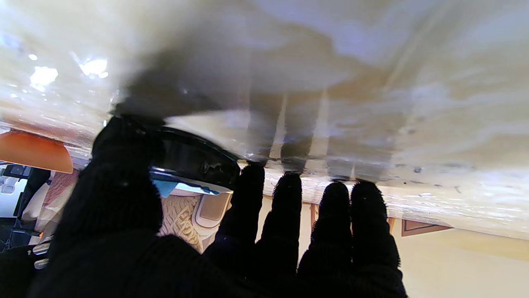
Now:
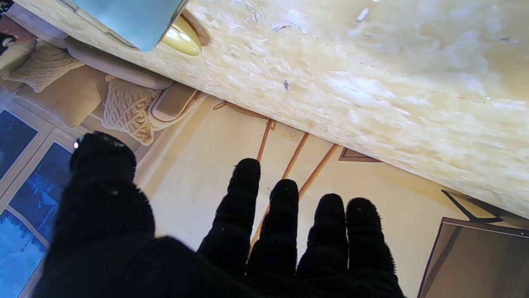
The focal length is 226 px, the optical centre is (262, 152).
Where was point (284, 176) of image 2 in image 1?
hidden
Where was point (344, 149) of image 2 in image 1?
[404, 221]
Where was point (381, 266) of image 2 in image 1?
on the gripper
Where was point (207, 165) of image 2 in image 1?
hidden
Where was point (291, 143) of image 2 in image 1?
hidden
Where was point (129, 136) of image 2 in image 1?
hidden
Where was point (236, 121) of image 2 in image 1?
hidden
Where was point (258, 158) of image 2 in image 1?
hidden
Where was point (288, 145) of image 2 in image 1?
hidden
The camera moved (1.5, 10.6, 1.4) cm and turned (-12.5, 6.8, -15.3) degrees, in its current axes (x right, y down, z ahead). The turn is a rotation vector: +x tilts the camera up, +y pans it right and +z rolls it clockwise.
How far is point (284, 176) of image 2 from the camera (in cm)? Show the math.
Same point in image 1: hidden, so can't triangulate
Depth ≈ 52.8 cm
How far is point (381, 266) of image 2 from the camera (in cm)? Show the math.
Same point in image 1: it moves with the camera, so can't triangulate
Depth ≈ 9.4 cm
